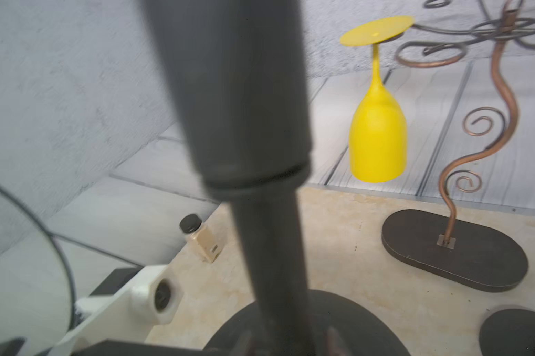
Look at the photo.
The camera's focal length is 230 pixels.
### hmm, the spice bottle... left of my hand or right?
Left

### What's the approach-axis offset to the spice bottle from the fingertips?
334 mm

